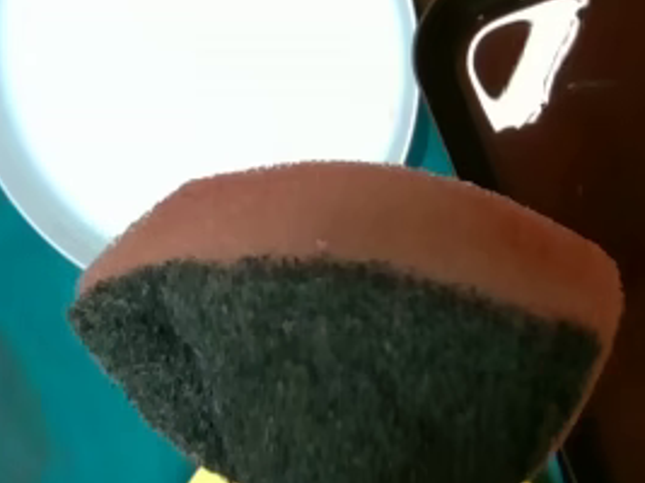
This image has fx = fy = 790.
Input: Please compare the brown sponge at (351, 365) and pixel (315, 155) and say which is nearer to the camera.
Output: brown sponge at (351, 365)
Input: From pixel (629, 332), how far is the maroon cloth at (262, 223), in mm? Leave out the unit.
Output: not in this picture
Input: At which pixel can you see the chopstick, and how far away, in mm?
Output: chopstick not visible
